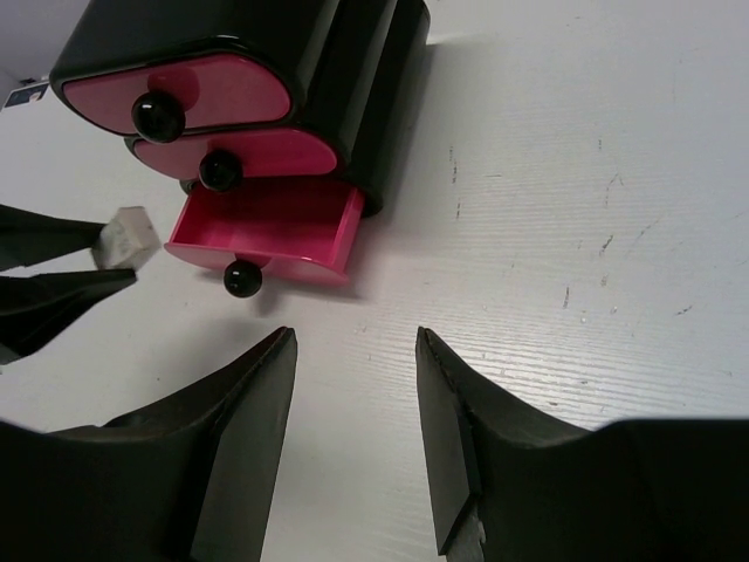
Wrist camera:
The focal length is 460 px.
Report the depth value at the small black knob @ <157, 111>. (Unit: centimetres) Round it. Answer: 27
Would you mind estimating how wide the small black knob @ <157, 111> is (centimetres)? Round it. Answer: 3
